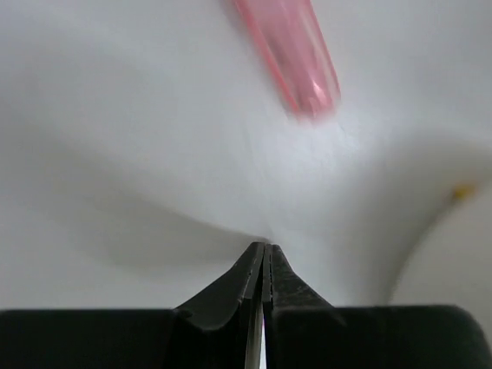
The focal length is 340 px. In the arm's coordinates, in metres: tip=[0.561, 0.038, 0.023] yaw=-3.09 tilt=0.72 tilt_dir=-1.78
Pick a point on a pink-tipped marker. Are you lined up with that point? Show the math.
Pink-tipped marker: at (284, 26)
Where the gripper would land if lowered vertically: (261, 245)
Gap right in the image ≈ 0.011 m
Gap up in the image ≈ 0.093 m
Image right, in the arm's axes = (cos(yaw), sin(yaw)) = (cos(-3.09), sin(-3.09)) = (-0.999, -0.052)
Image up, in the arm's axes = (-sin(yaw), cos(yaw)) = (0.052, -0.999)
Move = gap right × image right + gap up × image up = 0.011 × (-0.999, -0.052) + 0.093 × (0.052, -0.999) = (-0.006, -0.093) m
New position = tip + move = (0.561, 0.038) + (-0.006, -0.093) = (0.555, -0.055) m
Distance to move = √((-0.006)² + (-0.093)²) = 0.093 m
Lined up (within 0.02 m)? 0.093 ≥ 0.02, so no
